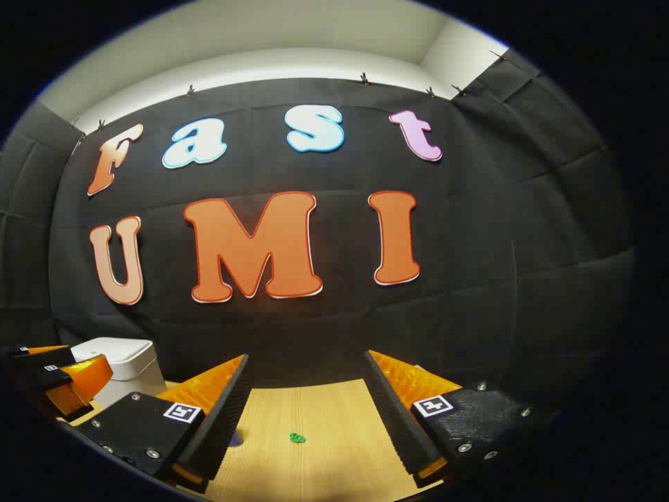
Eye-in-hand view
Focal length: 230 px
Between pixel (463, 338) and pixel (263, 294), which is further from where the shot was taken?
pixel (463, 338)
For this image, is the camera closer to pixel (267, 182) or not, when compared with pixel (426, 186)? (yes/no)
yes
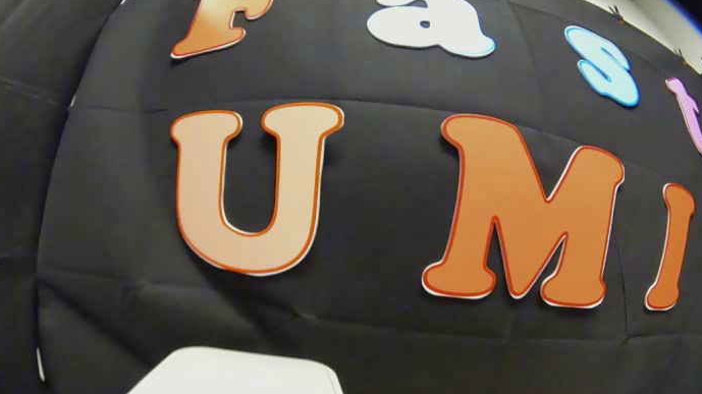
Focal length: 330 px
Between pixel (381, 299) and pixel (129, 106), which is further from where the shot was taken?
pixel (129, 106)
